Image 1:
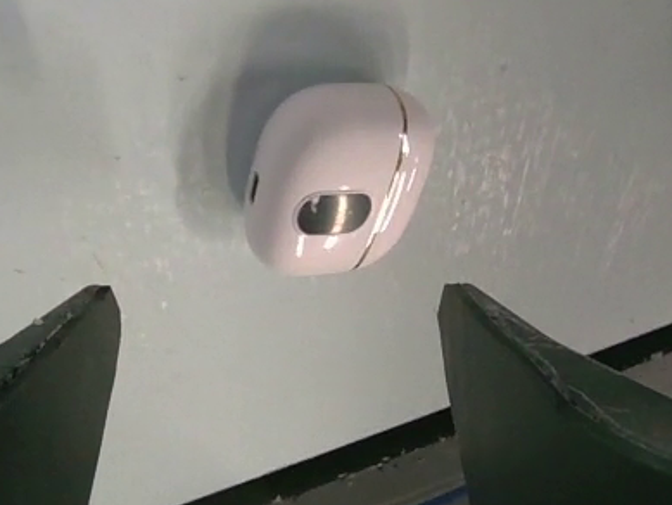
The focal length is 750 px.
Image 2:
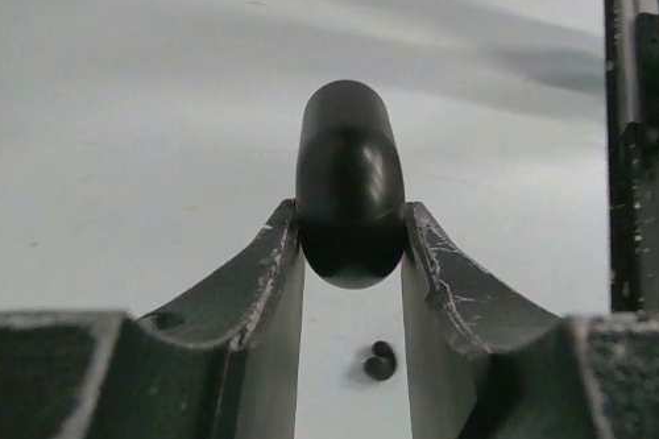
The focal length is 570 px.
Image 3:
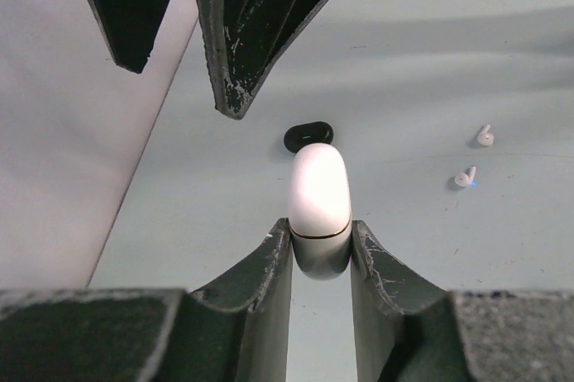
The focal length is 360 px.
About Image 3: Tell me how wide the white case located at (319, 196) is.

2.3 centimeters

